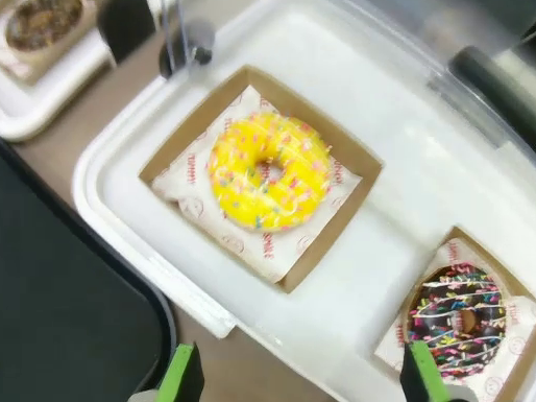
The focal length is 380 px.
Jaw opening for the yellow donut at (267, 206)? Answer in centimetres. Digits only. 8.8
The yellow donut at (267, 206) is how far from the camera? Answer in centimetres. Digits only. 26.2
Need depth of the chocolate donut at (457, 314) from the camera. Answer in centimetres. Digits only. 26.0
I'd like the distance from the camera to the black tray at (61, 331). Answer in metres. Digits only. 0.262
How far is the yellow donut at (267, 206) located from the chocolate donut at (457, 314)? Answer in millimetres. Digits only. 163
